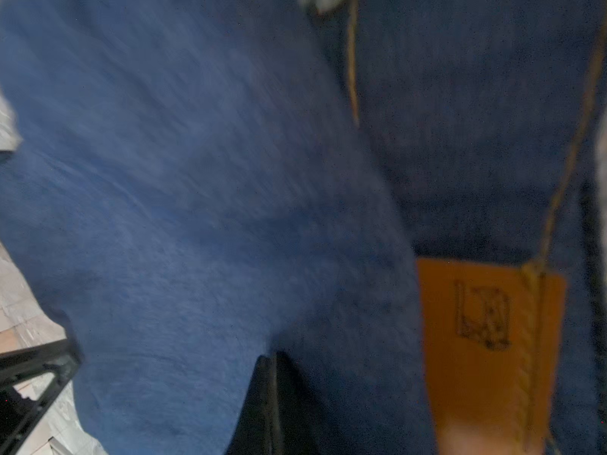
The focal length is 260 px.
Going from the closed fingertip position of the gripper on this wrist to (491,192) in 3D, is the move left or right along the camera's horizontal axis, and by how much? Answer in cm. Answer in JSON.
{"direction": "right", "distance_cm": 6.0}

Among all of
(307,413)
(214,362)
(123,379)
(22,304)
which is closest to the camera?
(307,413)

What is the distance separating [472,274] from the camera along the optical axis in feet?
0.25

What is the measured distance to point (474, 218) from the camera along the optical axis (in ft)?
0.24

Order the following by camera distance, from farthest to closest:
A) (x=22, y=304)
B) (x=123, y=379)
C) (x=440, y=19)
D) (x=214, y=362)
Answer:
1. (x=22, y=304)
2. (x=123, y=379)
3. (x=214, y=362)
4. (x=440, y=19)

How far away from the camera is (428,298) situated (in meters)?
0.08

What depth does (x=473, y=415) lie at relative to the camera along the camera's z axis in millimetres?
86

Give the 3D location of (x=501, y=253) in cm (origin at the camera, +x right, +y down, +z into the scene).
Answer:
(5.0, 0.6, 7.3)

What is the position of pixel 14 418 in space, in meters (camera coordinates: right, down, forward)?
(-0.193, 0.121, 0.147)

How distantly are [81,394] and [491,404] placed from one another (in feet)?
0.81

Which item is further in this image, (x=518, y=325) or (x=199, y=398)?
(x=199, y=398)

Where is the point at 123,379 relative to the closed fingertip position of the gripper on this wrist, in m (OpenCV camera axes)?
(-0.093, 0.037, 0.047)

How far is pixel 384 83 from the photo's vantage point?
6.8cm

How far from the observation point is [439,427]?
91 millimetres

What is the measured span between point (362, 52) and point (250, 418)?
9.2 cm

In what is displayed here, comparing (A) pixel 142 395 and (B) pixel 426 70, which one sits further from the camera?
(A) pixel 142 395

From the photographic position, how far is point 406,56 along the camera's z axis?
65 millimetres

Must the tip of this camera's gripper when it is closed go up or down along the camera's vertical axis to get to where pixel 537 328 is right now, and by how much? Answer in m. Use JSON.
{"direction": "up", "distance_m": 0.025}

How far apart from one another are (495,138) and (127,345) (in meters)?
0.18

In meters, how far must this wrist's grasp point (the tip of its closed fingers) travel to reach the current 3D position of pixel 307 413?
0.02

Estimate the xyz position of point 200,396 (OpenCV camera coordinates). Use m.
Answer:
(-0.053, 0.080, 0.125)

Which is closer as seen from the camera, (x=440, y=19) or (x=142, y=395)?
(x=440, y=19)

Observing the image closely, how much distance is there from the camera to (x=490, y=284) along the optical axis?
0.08 meters

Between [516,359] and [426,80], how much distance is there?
7.3 cm

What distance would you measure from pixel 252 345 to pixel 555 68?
0.12m

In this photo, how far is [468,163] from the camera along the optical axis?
6.8 cm

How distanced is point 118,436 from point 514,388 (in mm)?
218
